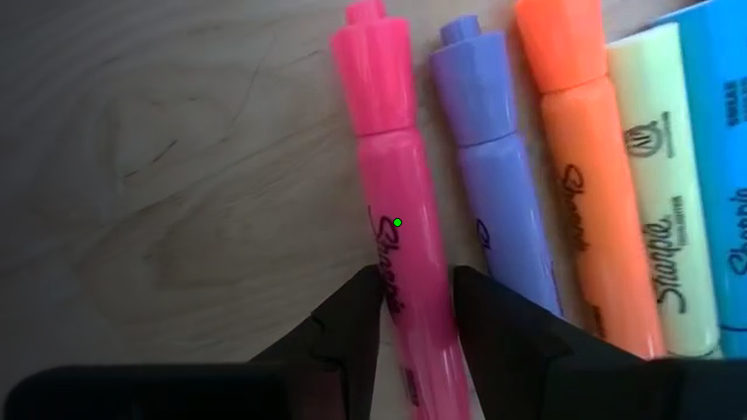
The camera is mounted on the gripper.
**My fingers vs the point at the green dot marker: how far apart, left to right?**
0.5 centimetres to the left.

